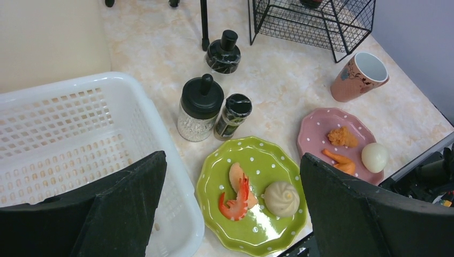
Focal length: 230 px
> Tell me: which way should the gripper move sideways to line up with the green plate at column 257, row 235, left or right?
right
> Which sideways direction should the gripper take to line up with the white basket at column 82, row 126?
left
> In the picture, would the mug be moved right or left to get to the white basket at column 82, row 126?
left
